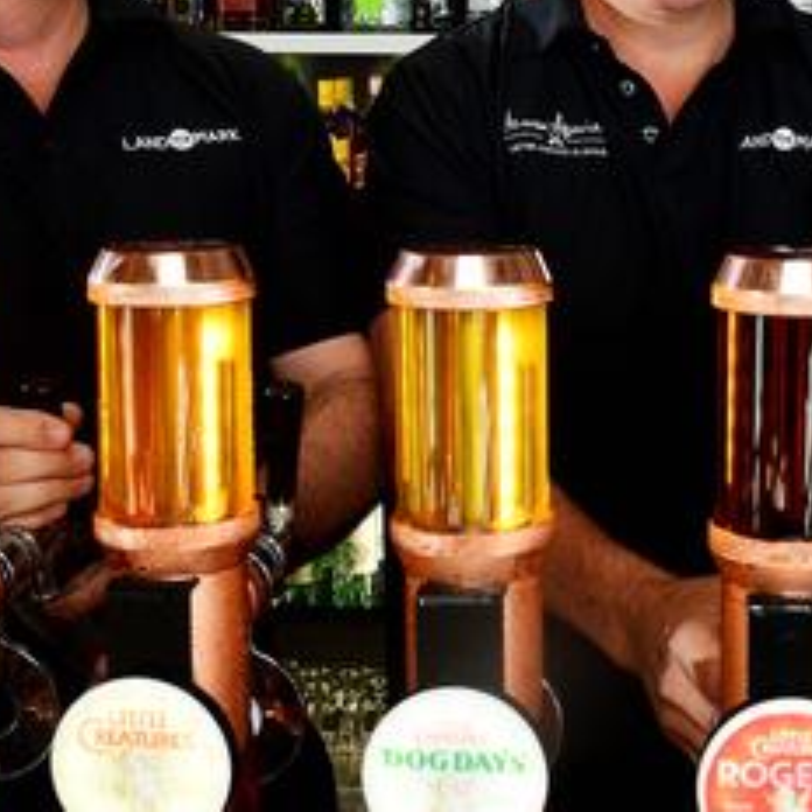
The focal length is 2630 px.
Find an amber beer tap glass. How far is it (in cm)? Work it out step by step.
Pixel: (180, 442)
Opposite edges: (159, 243), (236, 750)
Size in the image = sqrt((236 - 159)^2 + (750 - 243)^2) = 513 px
Real size ≈ 29.8 cm
Depth = focal length * real size / size in the image = 2630 * 29.8 / 513 = 152.8 cm
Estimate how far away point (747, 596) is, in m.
1.533
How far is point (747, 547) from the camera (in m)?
1.529
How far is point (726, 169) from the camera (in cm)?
254.1
